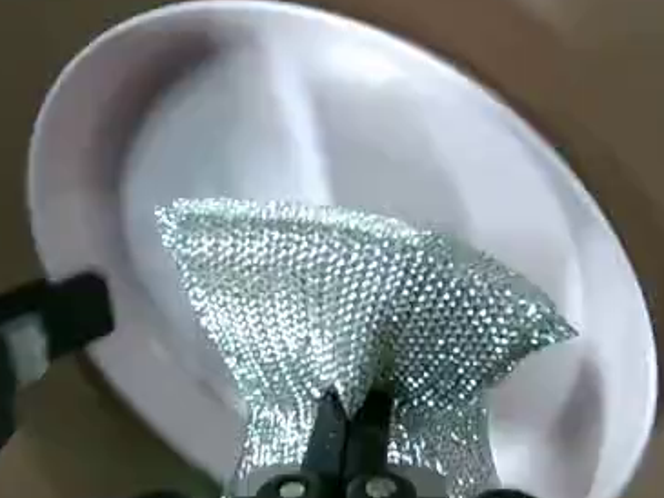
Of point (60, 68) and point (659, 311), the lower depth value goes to point (659, 311).
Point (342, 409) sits 14cm from the camera.
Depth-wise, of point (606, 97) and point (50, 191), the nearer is point (606, 97).
